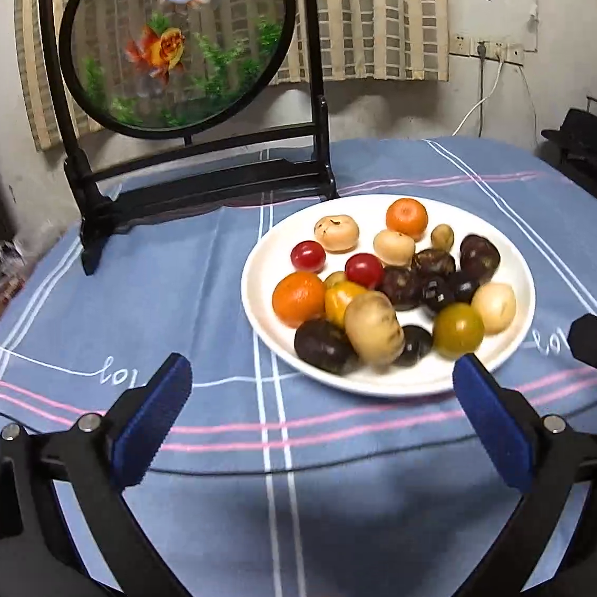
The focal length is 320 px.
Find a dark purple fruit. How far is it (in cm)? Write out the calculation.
Position in the image: (419, 338)
Edges: (410, 366), (419, 326)
Apparent size = √((419 − 410)² + (366 − 326)²) = 41 px
True size ≈ 2.8 cm
Distance = focal length × true size / apparent size = 320 × 2.8 / 41 = 21.9 cm
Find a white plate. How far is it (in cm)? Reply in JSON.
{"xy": [266, 267], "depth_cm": 29.8}
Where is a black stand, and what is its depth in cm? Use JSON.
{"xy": [105, 217], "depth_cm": 39.1}
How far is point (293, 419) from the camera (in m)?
0.199
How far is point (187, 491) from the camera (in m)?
0.154
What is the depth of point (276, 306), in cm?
24.5
